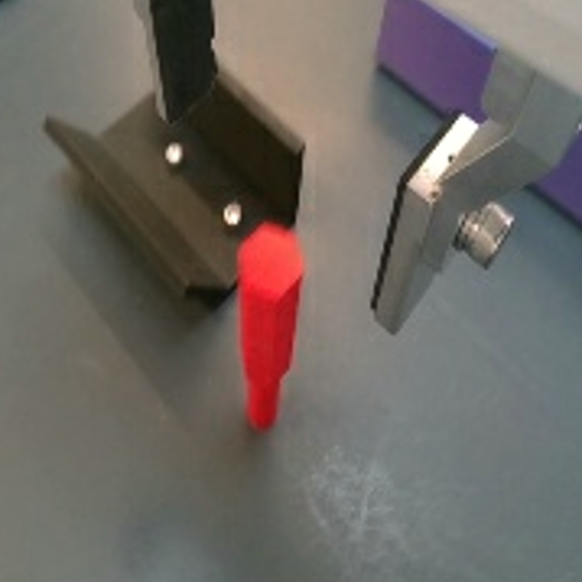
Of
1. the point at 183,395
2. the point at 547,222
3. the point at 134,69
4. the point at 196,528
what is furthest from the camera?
the point at 134,69

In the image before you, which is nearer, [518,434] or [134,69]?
[518,434]

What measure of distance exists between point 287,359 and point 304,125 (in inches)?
6.54

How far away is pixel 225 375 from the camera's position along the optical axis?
25.9 centimetres

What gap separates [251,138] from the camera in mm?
280

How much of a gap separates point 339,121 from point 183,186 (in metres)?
0.111

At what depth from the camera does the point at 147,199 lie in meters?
0.286

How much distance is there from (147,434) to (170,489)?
0.078ft

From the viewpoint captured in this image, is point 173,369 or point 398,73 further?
point 398,73

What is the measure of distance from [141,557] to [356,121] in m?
0.237

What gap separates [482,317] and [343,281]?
0.078 m

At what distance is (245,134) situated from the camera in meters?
0.283

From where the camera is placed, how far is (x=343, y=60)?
1.193 ft

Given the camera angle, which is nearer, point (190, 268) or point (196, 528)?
point (196, 528)

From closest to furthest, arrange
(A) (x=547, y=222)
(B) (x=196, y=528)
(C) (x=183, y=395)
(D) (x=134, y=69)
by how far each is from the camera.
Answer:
(B) (x=196, y=528) < (C) (x=183, y=395) < (A) (x=547, y=222) < (D) (x=134, y=69)

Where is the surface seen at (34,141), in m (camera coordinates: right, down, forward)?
(-0.164, -0.072, 0.311)

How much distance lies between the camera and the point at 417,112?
0.348m

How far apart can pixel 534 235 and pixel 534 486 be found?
117 millimetres

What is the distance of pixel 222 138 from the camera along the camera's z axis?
30.0 cm

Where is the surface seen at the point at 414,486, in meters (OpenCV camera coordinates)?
(0.058, 0.069, 0.245)

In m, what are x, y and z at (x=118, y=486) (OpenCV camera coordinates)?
(-0.081, 0.068, 0.231)

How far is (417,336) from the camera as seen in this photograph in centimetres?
27.7

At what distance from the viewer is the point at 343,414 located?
0.256 metres
